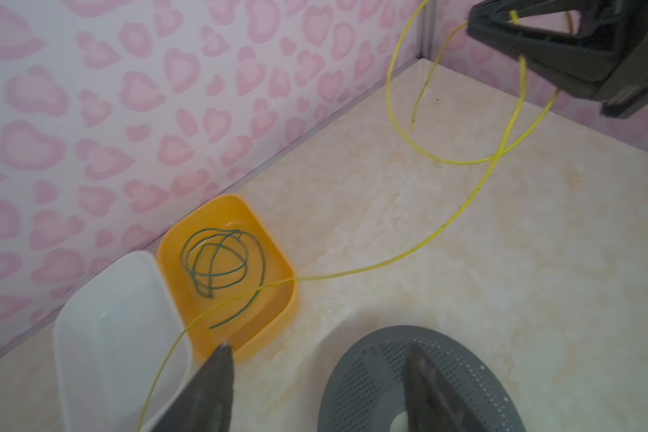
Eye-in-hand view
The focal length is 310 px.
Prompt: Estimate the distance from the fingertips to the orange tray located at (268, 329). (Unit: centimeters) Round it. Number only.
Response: 33

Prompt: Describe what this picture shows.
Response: A robot's-eye view of a pale surface with a white container, an orange container and a round dark grey object, while a yellow cord hangs from a black gripper, in front of a wall patterned with pink hearts.

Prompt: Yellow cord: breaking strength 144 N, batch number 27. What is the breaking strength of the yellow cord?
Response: The yellow cord's breaking strength is 144 N.

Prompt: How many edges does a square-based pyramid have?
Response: A square-based pyramid has eight edges.

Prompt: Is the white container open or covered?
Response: Open

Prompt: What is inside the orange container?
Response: A bluish-green cord

